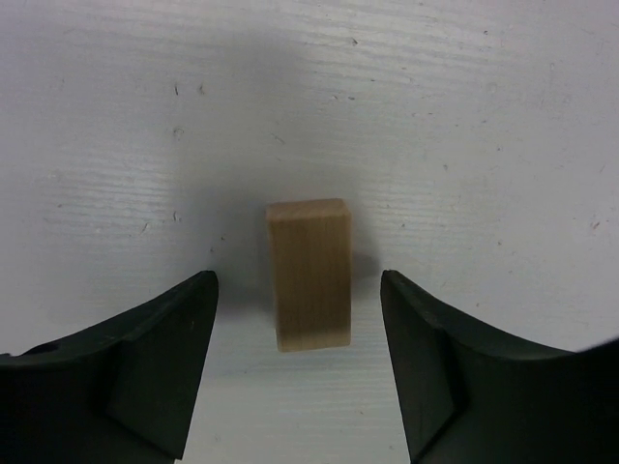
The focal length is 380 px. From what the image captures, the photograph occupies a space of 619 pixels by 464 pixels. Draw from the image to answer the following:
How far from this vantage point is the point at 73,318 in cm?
15.3

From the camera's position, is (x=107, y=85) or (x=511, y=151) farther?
(x=511, y=151)

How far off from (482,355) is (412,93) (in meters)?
0.102

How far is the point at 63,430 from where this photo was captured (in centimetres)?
6.2

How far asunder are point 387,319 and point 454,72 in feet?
0.301

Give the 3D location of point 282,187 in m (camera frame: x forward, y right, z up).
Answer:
(0.143, -0.012, 0.018)

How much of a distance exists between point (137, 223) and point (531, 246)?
6.50 inches

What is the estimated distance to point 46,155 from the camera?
5.06 inches

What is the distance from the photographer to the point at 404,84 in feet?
0.438

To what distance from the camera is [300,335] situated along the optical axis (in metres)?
0.148

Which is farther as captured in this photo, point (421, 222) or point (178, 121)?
point (421, 222)

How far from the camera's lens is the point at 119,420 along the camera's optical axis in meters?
0.075

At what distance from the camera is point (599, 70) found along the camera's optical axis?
0.140 metres

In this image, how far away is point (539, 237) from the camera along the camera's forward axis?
0.165 m

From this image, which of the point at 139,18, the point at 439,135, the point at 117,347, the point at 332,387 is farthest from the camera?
the point at 332,387

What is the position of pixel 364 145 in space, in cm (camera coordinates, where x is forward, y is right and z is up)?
(14.0, 1.8, 3.3)

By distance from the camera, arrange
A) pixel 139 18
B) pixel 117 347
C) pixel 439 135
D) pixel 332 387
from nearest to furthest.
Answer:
pixel 117 347 → pixel 139 18 → pixel 439 135 → pixel 332 387

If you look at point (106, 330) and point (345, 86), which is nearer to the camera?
point (106, 330)

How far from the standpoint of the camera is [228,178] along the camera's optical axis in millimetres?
139

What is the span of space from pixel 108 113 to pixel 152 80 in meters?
0.019

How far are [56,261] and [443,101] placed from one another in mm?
158

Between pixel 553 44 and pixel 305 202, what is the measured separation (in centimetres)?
10.6

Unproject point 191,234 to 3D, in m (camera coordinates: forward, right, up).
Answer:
(0.145, -0.048, 0.000)
